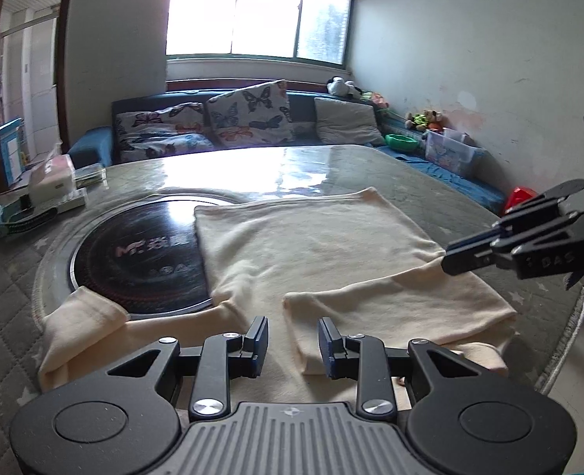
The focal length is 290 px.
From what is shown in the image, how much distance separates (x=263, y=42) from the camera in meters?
2.548

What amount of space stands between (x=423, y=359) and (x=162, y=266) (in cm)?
27.0

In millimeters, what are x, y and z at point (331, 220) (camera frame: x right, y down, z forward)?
(51, -22, 378)

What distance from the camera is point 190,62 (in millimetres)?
2213

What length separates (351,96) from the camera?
95.48 inches

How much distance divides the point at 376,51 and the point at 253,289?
10.632 feet

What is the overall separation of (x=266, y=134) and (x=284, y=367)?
2.008 m

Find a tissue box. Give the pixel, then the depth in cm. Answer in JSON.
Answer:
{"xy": [53, 177], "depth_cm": 34.9}

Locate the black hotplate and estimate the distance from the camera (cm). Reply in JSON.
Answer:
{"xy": [143, 263], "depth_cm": 28.2}

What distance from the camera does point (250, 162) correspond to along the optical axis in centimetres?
57.6

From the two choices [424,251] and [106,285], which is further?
[424,251]

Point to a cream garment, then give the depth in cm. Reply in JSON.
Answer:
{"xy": [315, 252], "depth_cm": 31.4}

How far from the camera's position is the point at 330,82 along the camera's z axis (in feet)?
8.021

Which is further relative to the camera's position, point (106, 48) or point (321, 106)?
point (321, 106)

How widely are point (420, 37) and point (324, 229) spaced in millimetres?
2773

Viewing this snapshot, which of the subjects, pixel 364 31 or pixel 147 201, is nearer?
pixel 147 201

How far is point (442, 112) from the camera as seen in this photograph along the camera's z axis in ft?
6.922

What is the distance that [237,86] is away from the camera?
7.500 feet

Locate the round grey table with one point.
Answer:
(10, 291)

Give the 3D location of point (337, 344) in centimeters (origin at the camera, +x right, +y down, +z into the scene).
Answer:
(1.8, 4.1, 10.7)

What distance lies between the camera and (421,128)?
2.187 m
